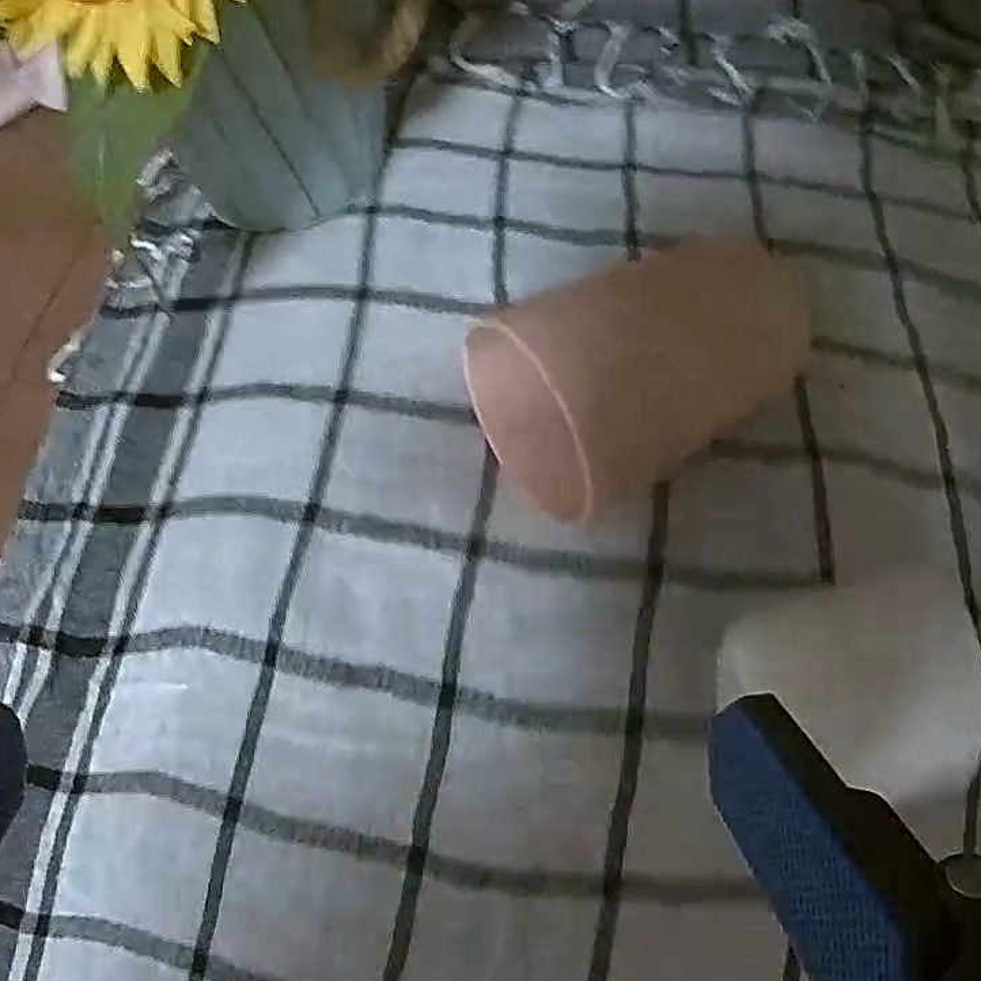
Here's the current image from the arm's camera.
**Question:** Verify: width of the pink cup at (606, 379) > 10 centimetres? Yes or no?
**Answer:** No

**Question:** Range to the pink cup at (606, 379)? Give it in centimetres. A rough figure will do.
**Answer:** 23 centimetres

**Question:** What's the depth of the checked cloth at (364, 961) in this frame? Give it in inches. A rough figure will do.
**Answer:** 9 inches

